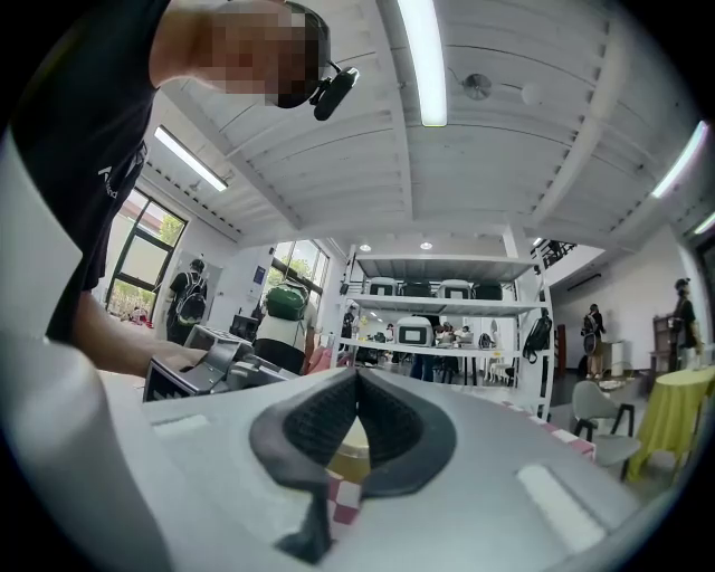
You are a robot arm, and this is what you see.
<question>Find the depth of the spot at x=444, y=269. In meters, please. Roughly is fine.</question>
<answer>1.87m</answer>
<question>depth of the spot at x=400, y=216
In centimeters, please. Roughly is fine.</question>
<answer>259cm</answer>
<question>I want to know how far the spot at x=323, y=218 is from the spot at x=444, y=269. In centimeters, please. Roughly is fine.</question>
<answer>237cm</answer>
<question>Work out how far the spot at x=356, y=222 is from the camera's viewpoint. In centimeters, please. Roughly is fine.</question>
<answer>279cm</answer>
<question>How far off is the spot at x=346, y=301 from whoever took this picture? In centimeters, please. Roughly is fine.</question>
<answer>177cm</answer>
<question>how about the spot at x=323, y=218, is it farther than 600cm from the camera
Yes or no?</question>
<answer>No</answer>
